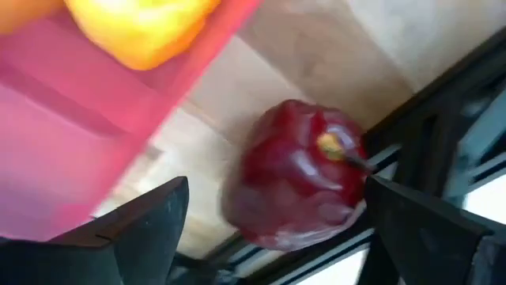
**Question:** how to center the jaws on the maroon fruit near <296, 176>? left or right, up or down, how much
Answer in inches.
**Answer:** right by 0.2 in, then up by 0.2 in

